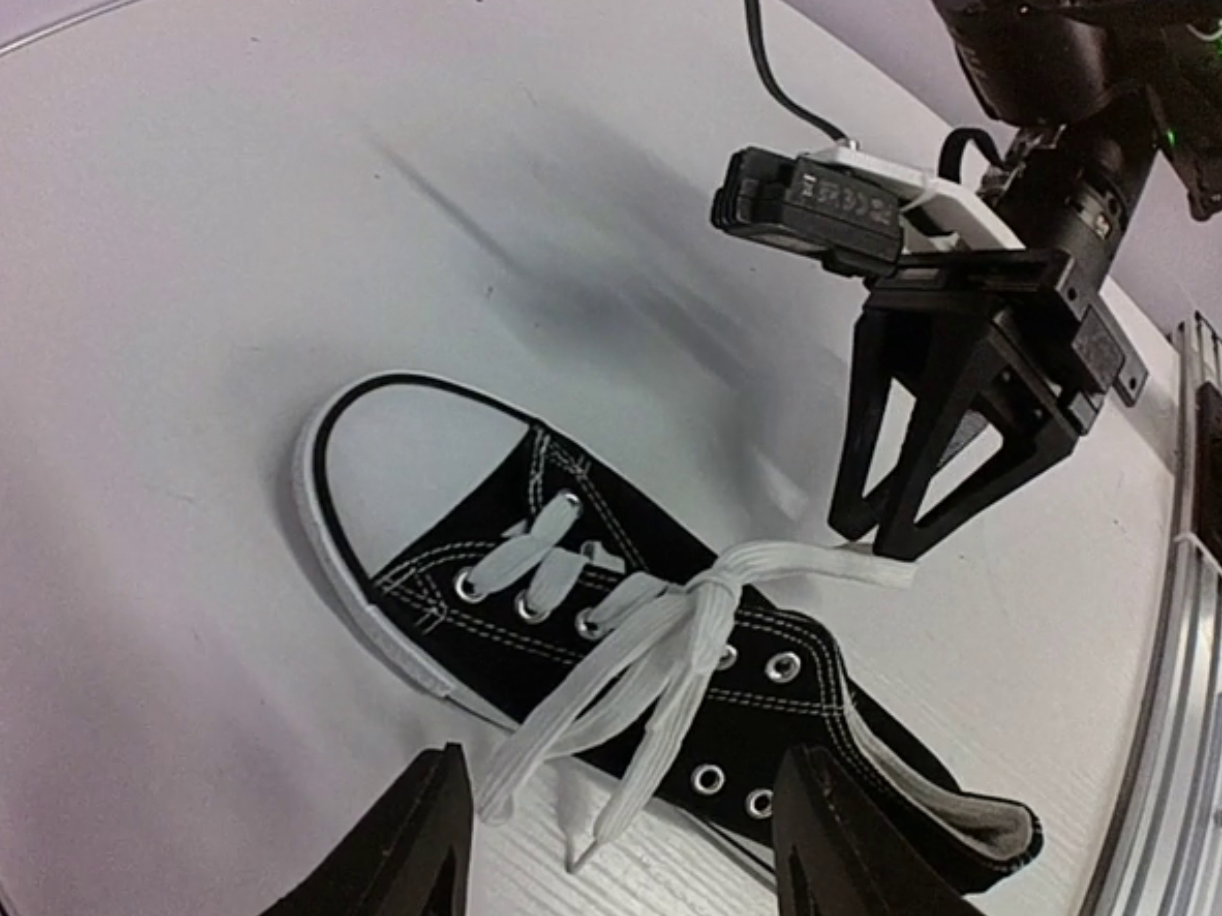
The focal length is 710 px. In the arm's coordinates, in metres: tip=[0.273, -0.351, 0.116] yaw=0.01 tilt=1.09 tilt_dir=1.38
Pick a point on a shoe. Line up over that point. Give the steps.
Shoe: pixel (522, 584)
Where the gripper would land: (500, 808)
Offset right in the image ≈ -0.004 m
Offset up in the image ≈ 0.057 m
Image right, in the arm's axes = (cos(yaw), sin(yaw)) = (cos(0.01), sin(0.01)) = (1.000, 0.010)
Image up, in the arm's axes = (-sin(yaw), cos(yaw)) = (-0.010, 1.000)
Move = offset right · image right + offset up · image up = -0.004 · (1.000, 0.010) + 0.057 · (-0.010, 1.000) = (-0.005, 0.057) m
New position = tip + move = (0.273, -0.351) + (-0.005, 0.057) = (0.268, -0.294) m
Length of the move = √((-0.005)² + 0.057²) = 0.057 m
Already lined up (within 0.02 m)? 0.057 ≥ 0.02, so no
